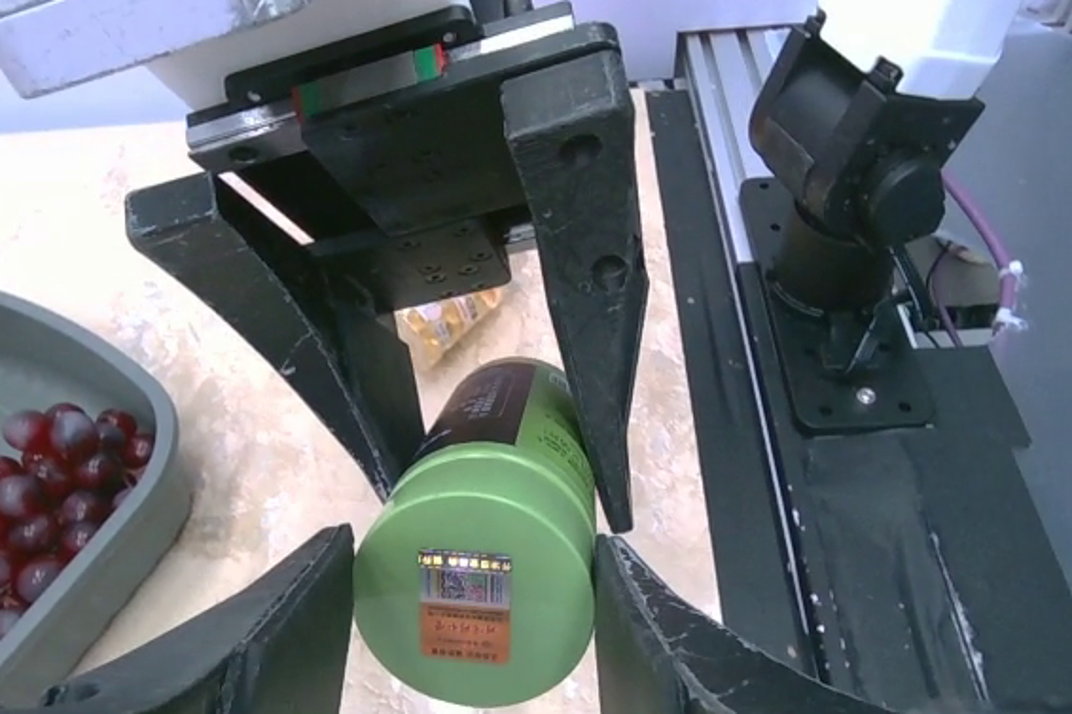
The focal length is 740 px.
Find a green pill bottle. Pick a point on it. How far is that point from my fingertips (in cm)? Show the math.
Where the fingertips would meet: pixel (475, 556), depth ≈ 14.8 cm
Green pill bottle: pixel (472, 571), depth ≈ 14.2 cm
Ahead = object depth - fingertip depth = 14.2 - 14.8 = -0.6 cm
Right of the fingertips ≈ 0.0 cm
Down from the fingertips ≈ 0.2 cm
Total distance = √(ahead² + right² + down²) = √((-0.6)² + 0.0² + 0.2²) = 0.6 cm
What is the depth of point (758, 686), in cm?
7.7
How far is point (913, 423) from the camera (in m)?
0.376
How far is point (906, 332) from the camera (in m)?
0.405
